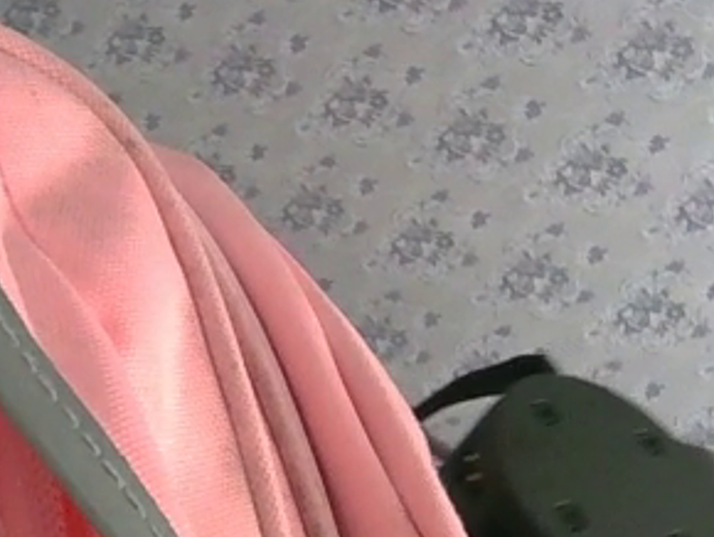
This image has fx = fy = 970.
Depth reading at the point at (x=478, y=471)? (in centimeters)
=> approx. 20.4 cm
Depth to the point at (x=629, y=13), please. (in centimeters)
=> approx. 68.5 cm
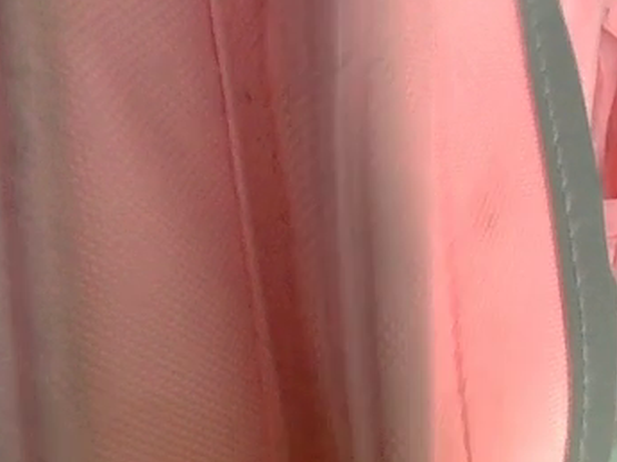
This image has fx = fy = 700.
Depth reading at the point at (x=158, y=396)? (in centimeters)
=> approx. 7.9 cm
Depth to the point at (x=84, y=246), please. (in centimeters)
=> approx. 7.7 cm
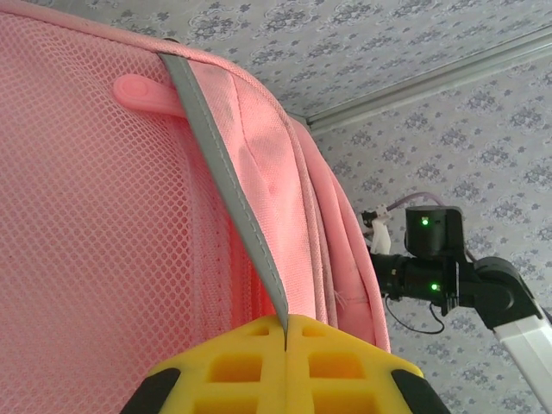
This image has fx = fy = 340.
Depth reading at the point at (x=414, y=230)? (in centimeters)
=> approx. 44.0 cm
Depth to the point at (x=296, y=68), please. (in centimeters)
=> approx. 55.1 cm
